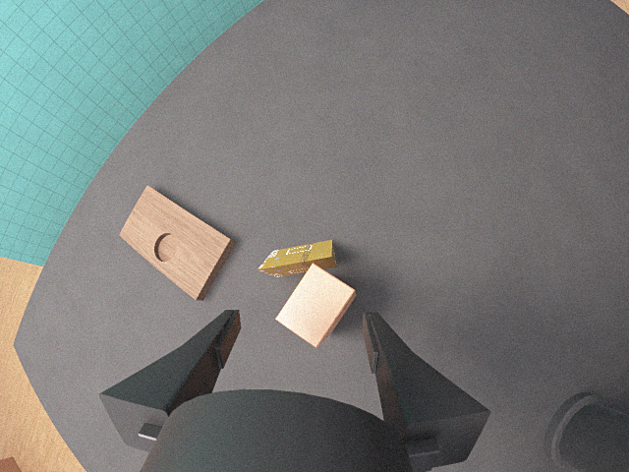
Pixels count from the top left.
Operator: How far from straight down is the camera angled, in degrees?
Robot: 16°
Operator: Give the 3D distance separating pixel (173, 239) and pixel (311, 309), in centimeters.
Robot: 19.9 centimeters
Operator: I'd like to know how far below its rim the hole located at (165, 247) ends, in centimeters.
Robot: 0.8 centimeters
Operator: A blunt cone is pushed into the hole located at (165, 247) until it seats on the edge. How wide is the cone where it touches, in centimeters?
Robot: 3.2 centimeters
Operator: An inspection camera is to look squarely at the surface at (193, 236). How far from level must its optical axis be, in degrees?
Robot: 90°
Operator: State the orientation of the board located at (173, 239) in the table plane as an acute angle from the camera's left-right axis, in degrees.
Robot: 30°
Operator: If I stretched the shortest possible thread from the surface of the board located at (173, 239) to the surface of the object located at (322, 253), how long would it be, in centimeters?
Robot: 4.2 centimeters
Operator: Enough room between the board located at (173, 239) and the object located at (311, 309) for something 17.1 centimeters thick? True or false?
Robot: false
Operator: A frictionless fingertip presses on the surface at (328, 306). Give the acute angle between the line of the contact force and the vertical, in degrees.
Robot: 0°
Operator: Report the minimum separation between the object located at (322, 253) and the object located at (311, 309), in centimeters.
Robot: 0.7 centimeters
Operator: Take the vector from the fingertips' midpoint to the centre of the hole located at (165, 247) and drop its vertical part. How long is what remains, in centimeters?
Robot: 18.8 centimeters
